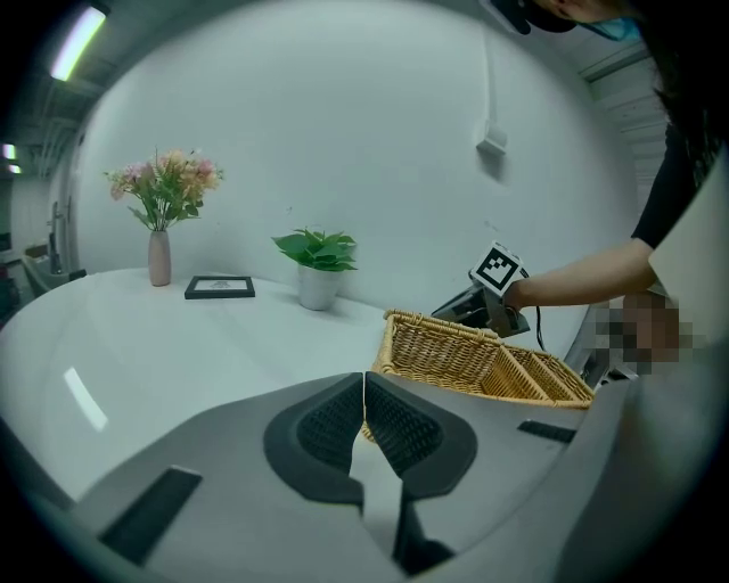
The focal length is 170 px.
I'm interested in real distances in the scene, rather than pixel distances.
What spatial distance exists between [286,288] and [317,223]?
0.21 metres

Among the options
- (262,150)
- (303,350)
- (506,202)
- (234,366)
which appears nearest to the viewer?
(234,366)

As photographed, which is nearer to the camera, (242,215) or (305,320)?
(305,320)

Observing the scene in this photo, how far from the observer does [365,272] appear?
0.50m

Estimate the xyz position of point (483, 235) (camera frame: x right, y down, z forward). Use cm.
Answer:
(37.7, -17.7, 48.1)

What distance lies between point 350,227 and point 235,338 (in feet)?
1.25

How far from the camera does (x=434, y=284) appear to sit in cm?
51.3

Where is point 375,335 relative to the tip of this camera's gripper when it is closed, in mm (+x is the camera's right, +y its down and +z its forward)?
(10, 43, 246)

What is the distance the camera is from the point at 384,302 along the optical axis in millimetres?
519

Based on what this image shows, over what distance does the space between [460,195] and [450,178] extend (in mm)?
60

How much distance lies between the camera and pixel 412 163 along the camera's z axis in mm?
421

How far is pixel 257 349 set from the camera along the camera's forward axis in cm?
23.1

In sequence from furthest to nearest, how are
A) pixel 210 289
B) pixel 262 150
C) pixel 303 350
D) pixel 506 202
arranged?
1. pixel 506 202
2. pixel 262 150
3. pixel 210 289
4. pixel 303 350

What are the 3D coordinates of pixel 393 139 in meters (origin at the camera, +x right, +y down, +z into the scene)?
(0.077, -0.434, 0.400)

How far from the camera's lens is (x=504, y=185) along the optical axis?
17.17 inches

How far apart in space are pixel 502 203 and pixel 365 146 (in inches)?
18.85

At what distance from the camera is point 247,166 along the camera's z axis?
402mm

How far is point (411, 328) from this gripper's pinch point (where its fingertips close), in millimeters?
138

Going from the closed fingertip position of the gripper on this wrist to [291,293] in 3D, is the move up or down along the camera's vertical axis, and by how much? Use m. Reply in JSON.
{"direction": "up", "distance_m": 0.044}

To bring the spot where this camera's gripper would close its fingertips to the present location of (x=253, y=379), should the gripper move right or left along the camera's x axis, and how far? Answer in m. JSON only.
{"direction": "left", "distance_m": 0.150}

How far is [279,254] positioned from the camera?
478mm

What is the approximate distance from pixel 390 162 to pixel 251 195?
42.4 centimetres

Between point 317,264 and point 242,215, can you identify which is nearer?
point 317,264

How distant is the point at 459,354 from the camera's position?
241 mm

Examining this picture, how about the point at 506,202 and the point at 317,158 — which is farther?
the point at 506,202

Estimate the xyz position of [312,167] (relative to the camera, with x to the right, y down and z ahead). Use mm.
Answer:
(-154, -347, 417)

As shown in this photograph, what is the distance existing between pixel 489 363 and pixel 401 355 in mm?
150
